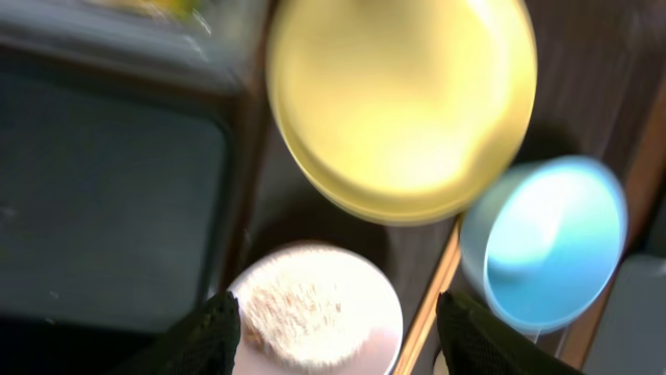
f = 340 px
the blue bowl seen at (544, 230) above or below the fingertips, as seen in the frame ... above
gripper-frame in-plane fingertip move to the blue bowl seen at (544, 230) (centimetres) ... right: 17, then down: 8
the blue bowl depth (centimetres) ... 28
